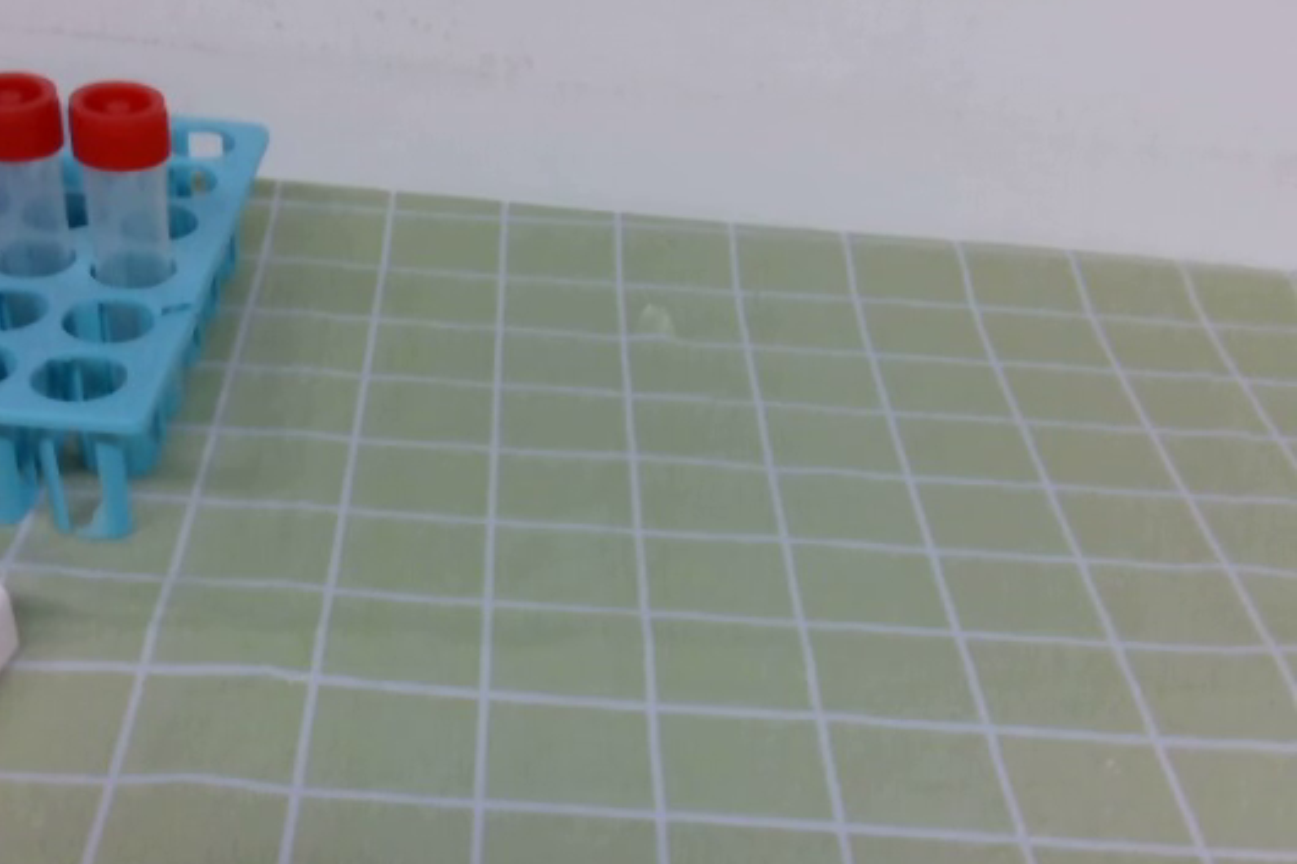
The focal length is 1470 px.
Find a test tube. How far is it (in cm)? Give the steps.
Location: (11, 111)
Edges: (8, 75), (25, 275)
Span in pixels = √((25 - 8)² + (275 - 75)²) = 201 px
Physical span ≈ 5.8 cm
Distance from the camera = focal length × physical span / span in pixels = 1470 × 5.8 / 201 = 42.4 cm
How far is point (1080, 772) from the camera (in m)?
0.412
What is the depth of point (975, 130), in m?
0.601
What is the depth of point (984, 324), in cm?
58.5
